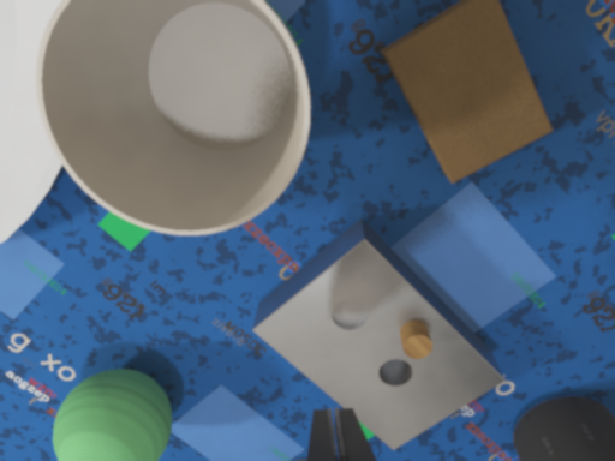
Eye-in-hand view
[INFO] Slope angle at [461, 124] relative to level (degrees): 0
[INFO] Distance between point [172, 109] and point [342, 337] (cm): 12
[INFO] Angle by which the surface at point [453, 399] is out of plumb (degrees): 90
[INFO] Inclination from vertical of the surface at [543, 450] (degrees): 0
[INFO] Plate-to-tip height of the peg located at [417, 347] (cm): 1
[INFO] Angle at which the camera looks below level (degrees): 66
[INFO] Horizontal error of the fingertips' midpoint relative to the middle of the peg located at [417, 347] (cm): 4
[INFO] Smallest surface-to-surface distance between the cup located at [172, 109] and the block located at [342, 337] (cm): 5
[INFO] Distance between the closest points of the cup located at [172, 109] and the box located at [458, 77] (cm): 3
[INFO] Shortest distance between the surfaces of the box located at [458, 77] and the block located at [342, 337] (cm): 4
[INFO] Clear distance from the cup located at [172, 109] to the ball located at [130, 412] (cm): 11
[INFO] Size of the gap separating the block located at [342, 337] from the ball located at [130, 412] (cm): 6
